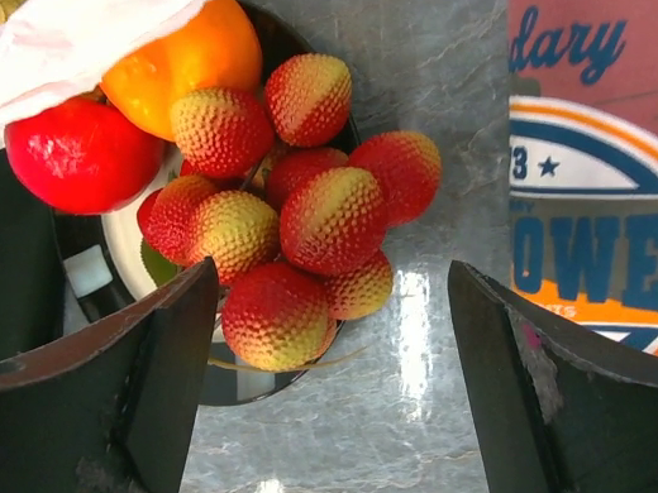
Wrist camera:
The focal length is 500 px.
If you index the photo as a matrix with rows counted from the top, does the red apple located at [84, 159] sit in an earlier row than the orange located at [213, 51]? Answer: No.
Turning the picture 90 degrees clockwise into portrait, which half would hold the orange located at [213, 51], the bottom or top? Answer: Top.
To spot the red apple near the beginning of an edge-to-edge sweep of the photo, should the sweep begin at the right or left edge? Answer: Left.
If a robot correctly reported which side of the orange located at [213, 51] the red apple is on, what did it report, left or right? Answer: Left.
